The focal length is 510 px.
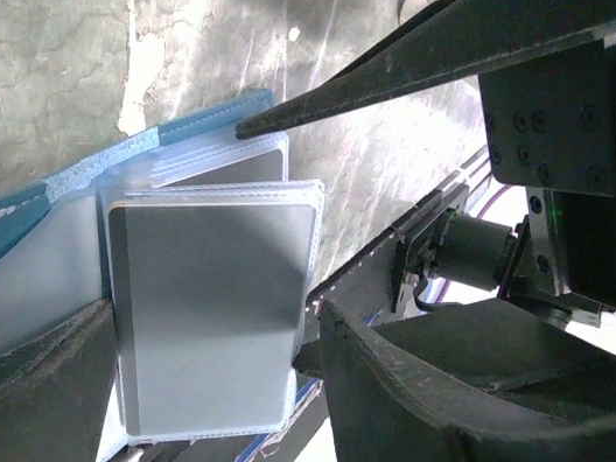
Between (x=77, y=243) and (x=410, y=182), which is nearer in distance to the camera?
(x=77, y=243)

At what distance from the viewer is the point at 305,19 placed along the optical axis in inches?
8.02

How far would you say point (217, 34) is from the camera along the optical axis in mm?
159

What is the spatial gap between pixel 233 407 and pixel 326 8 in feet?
0.534

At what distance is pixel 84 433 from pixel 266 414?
0.215 ft

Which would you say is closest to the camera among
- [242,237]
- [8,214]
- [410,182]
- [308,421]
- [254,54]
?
[8,214]

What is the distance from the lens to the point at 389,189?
35.7cm

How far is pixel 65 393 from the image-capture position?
0.316 ft

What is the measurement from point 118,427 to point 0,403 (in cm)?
9.9

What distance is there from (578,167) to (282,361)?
95mm

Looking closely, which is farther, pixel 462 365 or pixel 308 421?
pixel 308 421

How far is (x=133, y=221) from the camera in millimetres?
122

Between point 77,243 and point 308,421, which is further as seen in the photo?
point 308,421

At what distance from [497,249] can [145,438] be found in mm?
370

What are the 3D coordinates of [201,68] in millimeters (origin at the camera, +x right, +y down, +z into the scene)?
(-34, -51, 156)

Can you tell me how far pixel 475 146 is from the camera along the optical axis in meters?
0.590

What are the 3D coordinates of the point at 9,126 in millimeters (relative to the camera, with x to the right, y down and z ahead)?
(-66, -23, 104)

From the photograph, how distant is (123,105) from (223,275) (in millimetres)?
54

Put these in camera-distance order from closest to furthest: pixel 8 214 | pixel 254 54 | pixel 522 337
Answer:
1. pixel 8 214
2. pixel 522 337
3. pixel 254 54

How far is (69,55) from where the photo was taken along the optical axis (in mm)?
113

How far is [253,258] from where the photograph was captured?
13.2 cm

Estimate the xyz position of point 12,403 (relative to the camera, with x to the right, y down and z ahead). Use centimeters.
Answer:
(-4.6, 2.7, 7.2)

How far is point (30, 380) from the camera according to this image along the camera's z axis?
0.080 m
